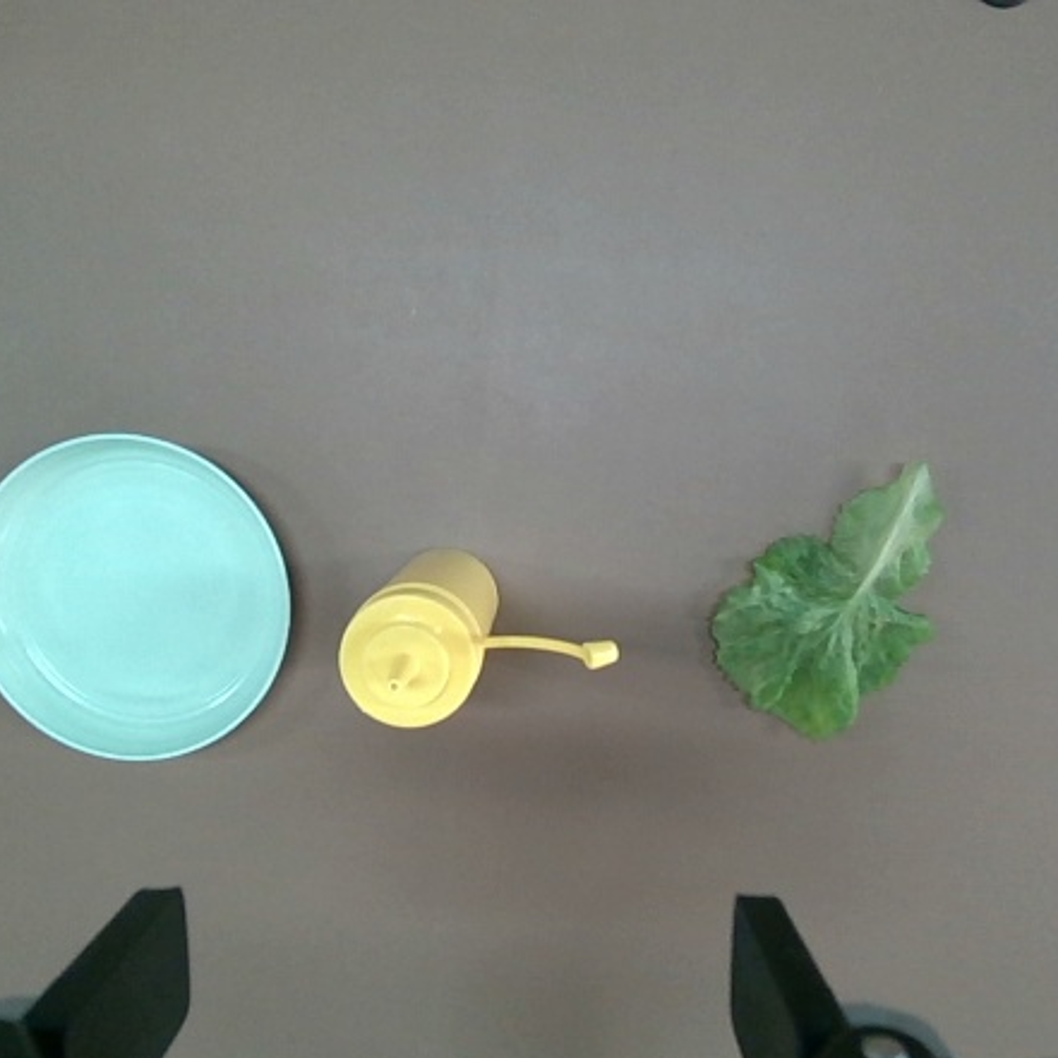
**When the lettuce leaf and the yellow squeeze bottle at (x=418, y=644) are slid together sideways, which edge of the yellow squeeze bottle at (x=418, y=644) makes contact, right or left?
(a) right
(b) left**
a

**If a robot asked for the item further right, in the camera's view, chose wrongly, which did it take, the yellow squeeze bottle at (x=418, y=644) or the lettuce leaf?
(a) the lettuce leaf
(b) the yellow squeeze bottle**
b

**Sweeping sideways from the photo's centre, which direction gets you to the edge without ever passing the mint green plate at (x=123, y=598), right or left?
(a) right
(b) left**
a

